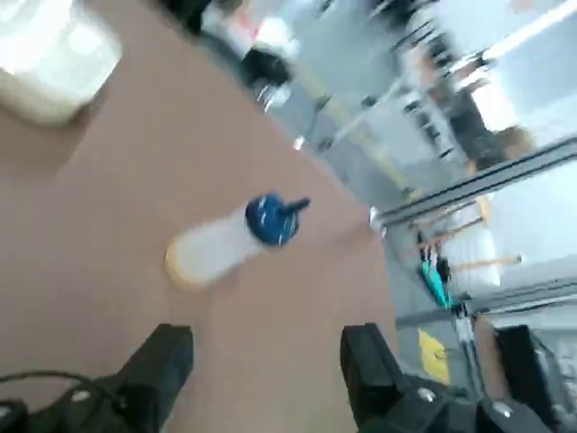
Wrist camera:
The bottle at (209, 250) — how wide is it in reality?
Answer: 51 millimetres
